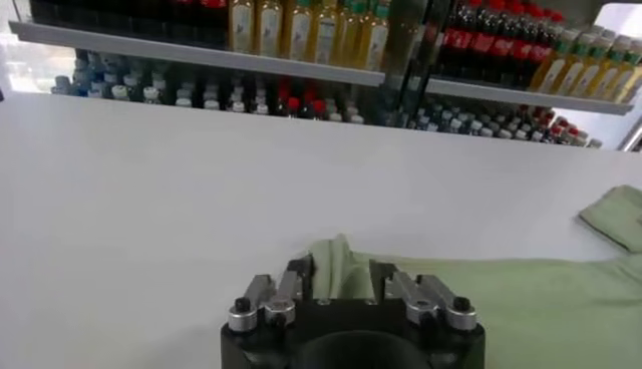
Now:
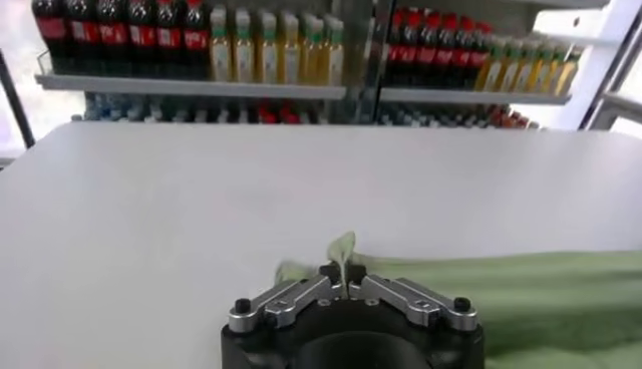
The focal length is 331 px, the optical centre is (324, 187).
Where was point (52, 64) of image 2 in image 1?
[31, 10]
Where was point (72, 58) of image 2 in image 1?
[57, 5]
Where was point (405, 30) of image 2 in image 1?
[462, 11]
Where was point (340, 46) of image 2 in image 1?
[385, 22]
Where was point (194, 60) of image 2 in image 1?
[208, 22]
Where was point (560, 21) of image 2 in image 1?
out of view
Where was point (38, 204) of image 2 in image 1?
out of view
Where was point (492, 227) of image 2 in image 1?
out of view
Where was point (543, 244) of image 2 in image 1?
out of view
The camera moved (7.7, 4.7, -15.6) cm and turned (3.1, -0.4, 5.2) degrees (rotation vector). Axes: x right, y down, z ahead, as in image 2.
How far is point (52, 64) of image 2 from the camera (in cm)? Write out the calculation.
In image 1: (31, 10)
Lens distortion: small
Corrected for the turn = (31, 10) rotated by (-3.1, 0.4, -5.2) degrees = (29, 59)
Parallax in x = 29 - 52 = -23 px
Pixels from centre = 29 - 324 = -295 px
Depth = (focal length * move right - pixels from centre * move ahead) / parallax = (331 * 7.7 - (-295) * (-15.6)) / (-23) = (2548.7 - 4602) / (-23) = -2053.3 / (-23) = 89.3 cm
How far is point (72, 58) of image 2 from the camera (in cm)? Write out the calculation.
In image 1: (57, 5)
Lens distortion: small
Corrected for the turn = (57, 5) rotated by (-3.1, 0.4, -5.2) degrees = (53, 52)
Parallax in x = 53 - 72 = -19 px
Pixels from centre = 53 - 324 = -271 px
Depth = (focal length * move right - pixels from centre * move ahead) / parallax = (331 * 7.7 - (-271) * (-15.6)) / (-19) = (2548.7 - 4227.6) / (-19) = -1678.9 / (-19) = 88.4 cm
